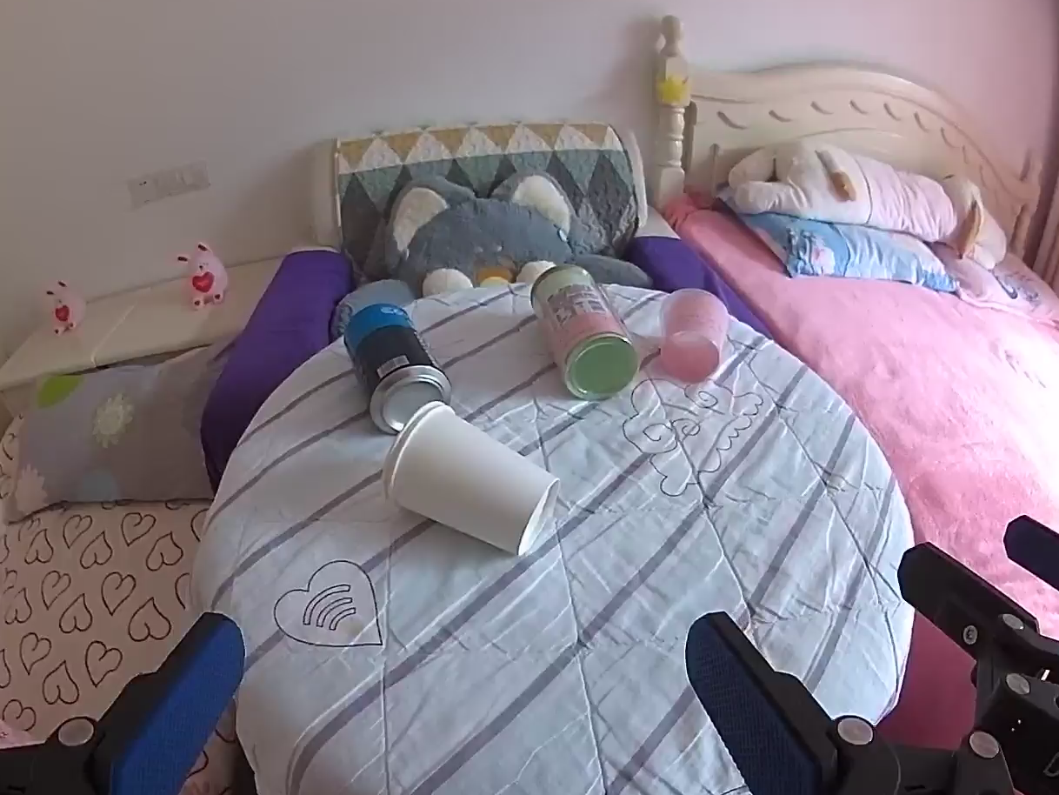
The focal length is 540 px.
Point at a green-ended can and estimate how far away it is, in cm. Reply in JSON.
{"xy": [582, 330], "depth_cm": 40.2}
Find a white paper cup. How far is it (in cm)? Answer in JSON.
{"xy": [469, 491], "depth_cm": 30.7}
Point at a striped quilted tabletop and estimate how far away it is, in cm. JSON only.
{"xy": [561, 674], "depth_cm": 26.7}
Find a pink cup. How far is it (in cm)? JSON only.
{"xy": [691, 335], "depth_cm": 41.4}
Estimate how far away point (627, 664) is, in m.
0.268
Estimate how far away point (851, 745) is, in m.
0.059
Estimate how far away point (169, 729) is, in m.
0.074
